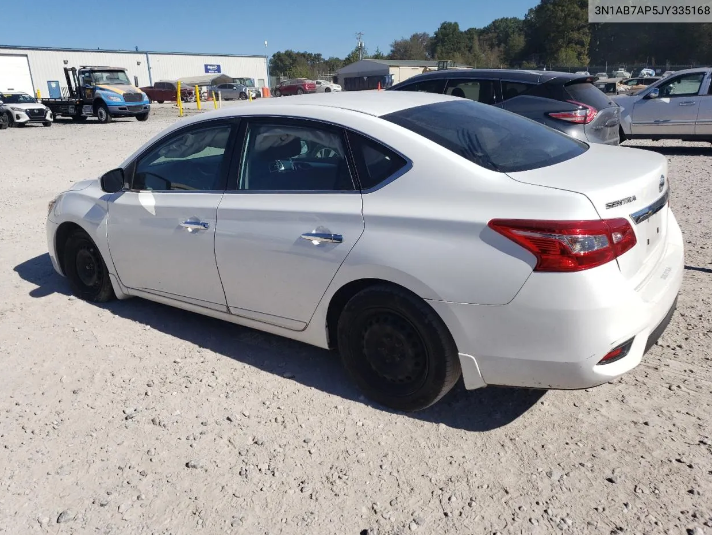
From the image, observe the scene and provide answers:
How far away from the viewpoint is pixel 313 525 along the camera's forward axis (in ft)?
8.06

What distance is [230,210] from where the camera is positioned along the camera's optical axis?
3621mm

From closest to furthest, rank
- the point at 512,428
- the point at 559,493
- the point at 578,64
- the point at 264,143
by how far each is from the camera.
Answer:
1. the point at 559,493
2. the point at 512,428
3. the point at 264,143
4. the point at 578,64

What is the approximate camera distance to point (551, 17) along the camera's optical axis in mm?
76190

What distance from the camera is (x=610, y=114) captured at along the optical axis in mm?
8840

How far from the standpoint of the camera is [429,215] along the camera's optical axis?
2831mm

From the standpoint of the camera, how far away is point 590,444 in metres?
2.85

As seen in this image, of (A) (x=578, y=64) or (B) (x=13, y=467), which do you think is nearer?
(B) (x=13, y=467)

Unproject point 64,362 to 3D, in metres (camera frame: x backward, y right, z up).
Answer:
(-3.98, -1.96, -0.64)

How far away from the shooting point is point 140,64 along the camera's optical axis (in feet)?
218

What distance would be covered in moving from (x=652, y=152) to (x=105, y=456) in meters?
3.43

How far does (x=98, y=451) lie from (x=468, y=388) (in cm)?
189

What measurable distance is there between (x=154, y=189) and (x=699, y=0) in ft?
235

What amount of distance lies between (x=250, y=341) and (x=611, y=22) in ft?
270

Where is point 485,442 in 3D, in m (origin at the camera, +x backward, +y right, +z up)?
(-2.93, 0.64, -0.86)

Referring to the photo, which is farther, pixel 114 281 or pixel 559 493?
pixel 114 281

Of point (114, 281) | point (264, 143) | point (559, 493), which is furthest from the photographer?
point (114, 281)

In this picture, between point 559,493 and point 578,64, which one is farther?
point 578,64

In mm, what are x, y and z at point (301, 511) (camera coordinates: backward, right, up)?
(-2536, -233, -1043)

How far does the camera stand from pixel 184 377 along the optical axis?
3.72 meters

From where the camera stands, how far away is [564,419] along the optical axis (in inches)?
121

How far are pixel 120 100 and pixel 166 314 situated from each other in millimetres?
24867

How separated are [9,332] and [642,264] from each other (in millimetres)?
4341
